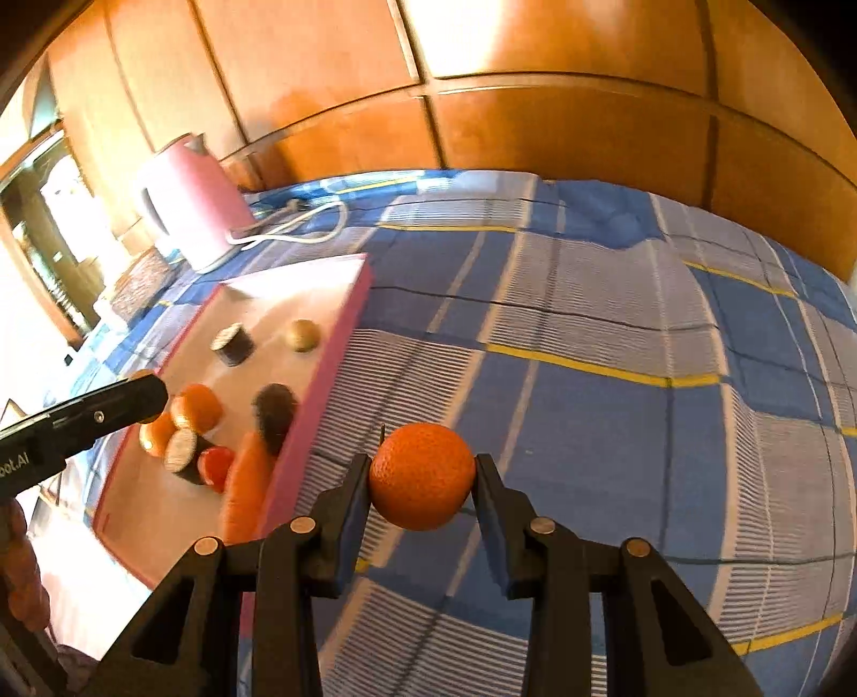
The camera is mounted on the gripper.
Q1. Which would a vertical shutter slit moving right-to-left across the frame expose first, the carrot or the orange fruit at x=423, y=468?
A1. the orange fruit

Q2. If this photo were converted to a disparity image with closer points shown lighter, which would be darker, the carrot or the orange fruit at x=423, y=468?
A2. the carrot

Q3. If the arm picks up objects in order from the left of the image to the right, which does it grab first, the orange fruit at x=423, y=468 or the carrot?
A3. the carrot

